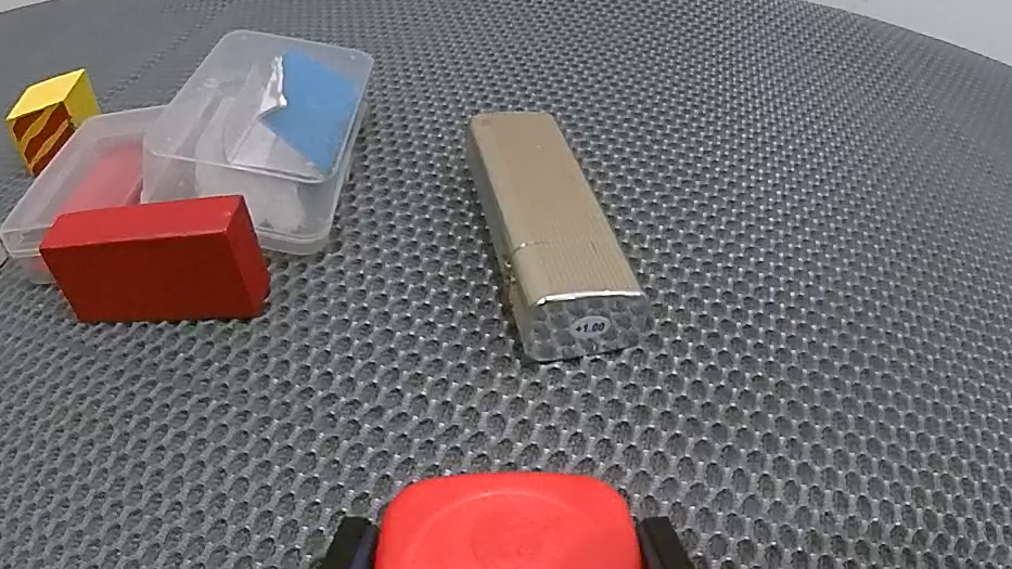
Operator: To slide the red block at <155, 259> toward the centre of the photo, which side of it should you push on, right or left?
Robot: Left
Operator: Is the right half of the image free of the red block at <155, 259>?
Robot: Yes
